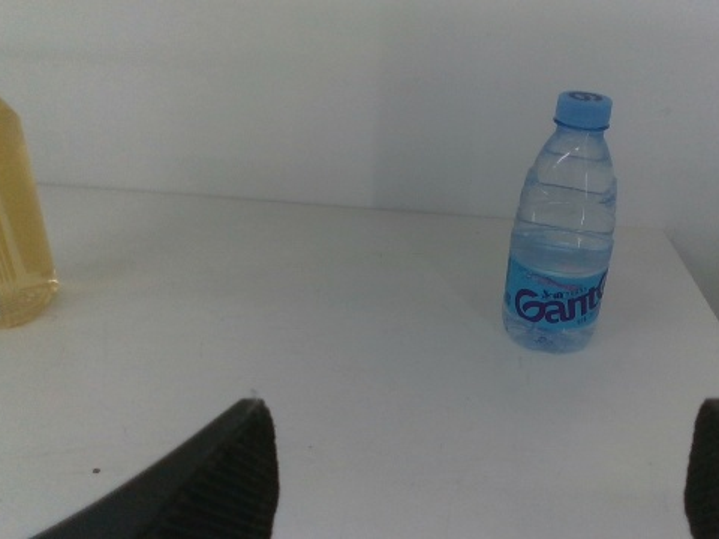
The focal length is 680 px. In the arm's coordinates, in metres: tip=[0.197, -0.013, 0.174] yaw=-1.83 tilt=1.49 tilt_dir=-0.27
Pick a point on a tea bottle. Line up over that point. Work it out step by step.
Tea bottle: pixel (2, 211)
Where the gripper would land: below the picture
Gap right in the picture ≈ -0.260 m
Gap up in the picture ≈ 0.277 m
Picture right, in the arm's axes = (cos(yaw), sin(yaw)) = (cos(-1.83), sin(-1.83)) = (-0.256, -0.967)
Picture up, in the arm's axes = (-sin(yaw), cos(yaw)) = (0.967, -0.256)
Move = gap right × picture right + gap up × picture up = -0.260 × (-0.256, -0.967) + 0.277 × (0.967, -0.256) = (0.334, 0.181) m
New position = tip + move = (0.197, -0.013) + (0.334, 0.181) = (0.531, 0.168) m
Distance to move = √(0.334² + 0.181²) = 0.380 m
Lined up before the move (within 0.02 m)? 0.380 ≥ 0.02, so no
